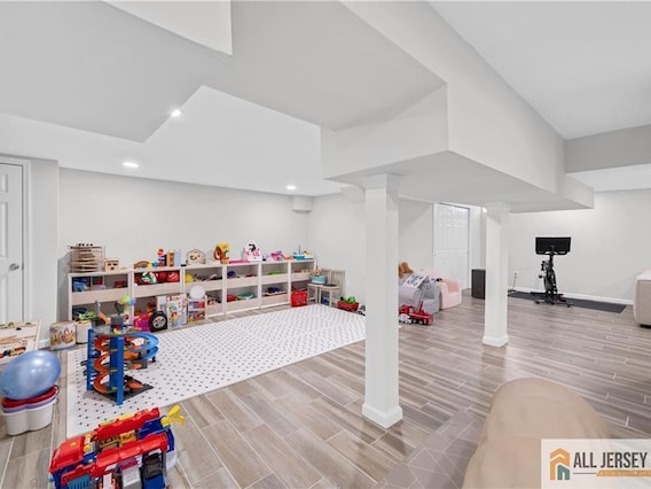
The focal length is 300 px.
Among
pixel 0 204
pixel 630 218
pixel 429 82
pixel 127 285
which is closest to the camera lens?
pixel 429 82

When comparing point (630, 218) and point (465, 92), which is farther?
point (630, 218)

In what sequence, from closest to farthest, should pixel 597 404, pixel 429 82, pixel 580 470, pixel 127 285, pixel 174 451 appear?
1. pixel 580 470
2. pixel 429 82
3. pixel 174 451
4. pixel 597 404
5. pixel 127 285

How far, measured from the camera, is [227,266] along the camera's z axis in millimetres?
5906

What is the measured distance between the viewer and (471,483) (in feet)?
3.48

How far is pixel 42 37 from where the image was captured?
74 centimetres

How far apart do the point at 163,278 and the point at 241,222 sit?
1.93 meters

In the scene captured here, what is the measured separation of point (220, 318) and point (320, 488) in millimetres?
3984

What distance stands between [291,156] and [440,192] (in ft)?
5.90

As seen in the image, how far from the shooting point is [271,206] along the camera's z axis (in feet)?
22.3

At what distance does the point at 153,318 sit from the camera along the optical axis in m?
4.51

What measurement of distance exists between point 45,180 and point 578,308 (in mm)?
8910

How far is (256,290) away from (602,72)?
19.1 ft

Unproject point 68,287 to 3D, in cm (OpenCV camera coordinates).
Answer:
(-364, 61, 421)

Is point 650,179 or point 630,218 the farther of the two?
point 630,218

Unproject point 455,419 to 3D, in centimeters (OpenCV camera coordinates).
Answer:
(102, 137, 239)

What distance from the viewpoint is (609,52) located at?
1.77 metres

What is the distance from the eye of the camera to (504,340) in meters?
3.97

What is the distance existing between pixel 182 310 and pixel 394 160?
4448mm

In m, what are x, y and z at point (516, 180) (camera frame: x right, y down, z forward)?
(1.47, -0.49, 2.36)

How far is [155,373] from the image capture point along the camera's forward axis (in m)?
3.11

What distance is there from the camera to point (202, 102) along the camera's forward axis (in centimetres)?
226

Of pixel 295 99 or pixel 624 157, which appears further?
pixel 624 157
